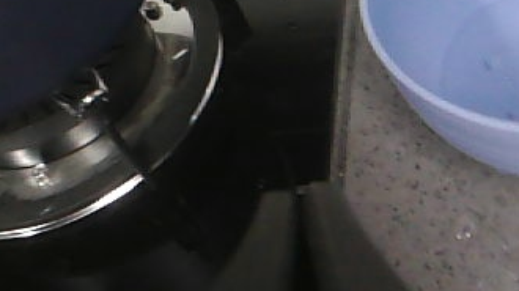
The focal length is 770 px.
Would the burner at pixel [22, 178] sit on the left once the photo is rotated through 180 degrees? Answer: no
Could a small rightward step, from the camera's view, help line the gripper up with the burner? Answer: no
